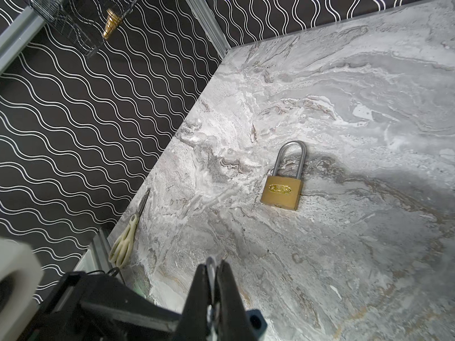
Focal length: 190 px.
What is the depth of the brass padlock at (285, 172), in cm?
33.0
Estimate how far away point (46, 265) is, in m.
0.54
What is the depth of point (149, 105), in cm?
61.1
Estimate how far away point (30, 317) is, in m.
0.11
